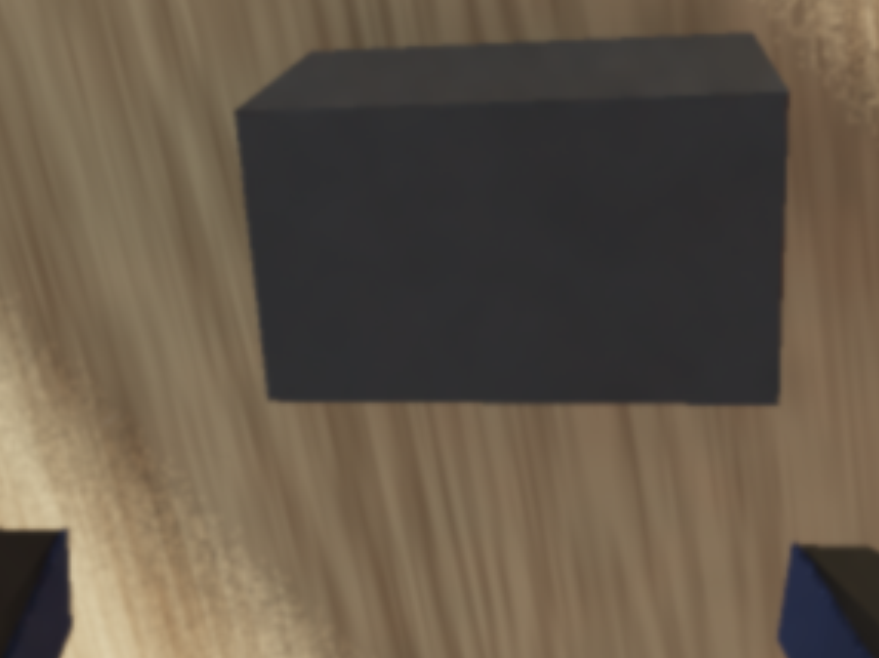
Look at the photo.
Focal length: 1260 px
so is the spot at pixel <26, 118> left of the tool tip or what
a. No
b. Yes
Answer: b
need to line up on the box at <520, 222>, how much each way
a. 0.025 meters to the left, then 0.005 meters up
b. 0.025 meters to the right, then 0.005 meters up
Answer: b
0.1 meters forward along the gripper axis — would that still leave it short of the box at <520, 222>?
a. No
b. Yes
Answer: b
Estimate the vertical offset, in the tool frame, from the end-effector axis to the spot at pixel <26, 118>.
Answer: 0.008 meters up.
